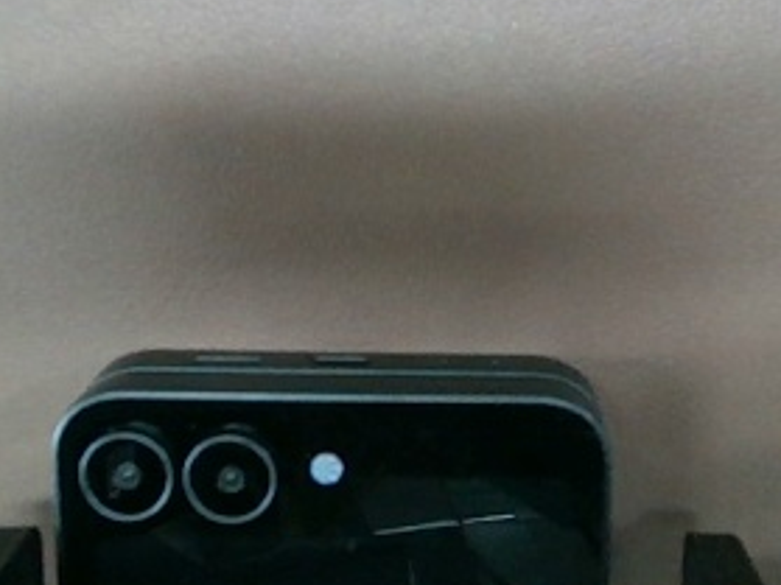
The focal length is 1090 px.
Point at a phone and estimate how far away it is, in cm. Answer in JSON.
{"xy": [334, 555], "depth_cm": 13.9}
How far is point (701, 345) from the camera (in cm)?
14.9
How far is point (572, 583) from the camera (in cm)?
13.9
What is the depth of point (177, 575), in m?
0.140
